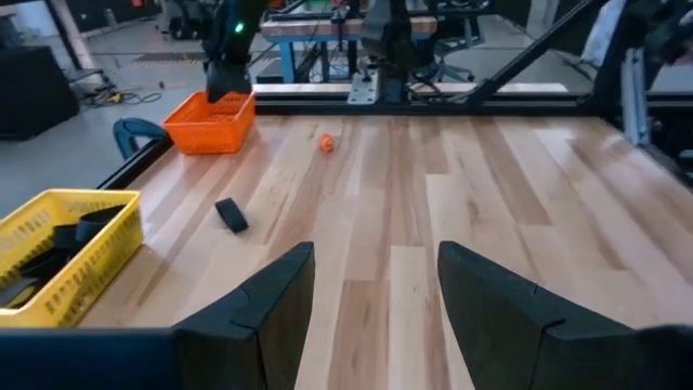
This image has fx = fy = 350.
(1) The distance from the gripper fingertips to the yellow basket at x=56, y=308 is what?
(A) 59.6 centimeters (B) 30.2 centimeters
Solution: B
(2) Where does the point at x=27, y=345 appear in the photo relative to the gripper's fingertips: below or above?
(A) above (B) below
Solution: B
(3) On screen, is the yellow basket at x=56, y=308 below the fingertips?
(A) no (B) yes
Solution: B
